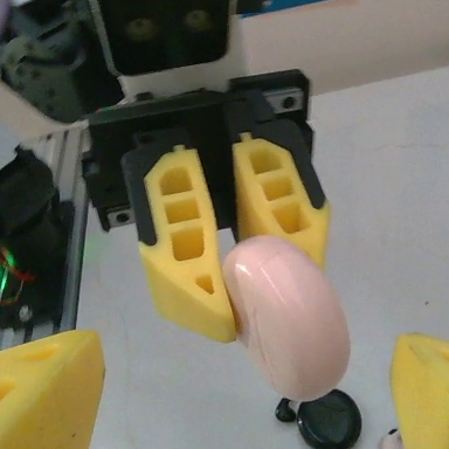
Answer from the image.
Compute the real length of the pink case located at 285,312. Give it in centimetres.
About 4.7 centimetres.
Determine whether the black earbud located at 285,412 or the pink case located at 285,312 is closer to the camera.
That would be the pink case.
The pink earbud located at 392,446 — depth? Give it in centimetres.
Looks like 33.6 centimetres.
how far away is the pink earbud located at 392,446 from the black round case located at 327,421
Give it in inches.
That's roughly 1.9 inches.
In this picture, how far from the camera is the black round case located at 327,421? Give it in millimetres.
Its depth is about 346 millimetres.
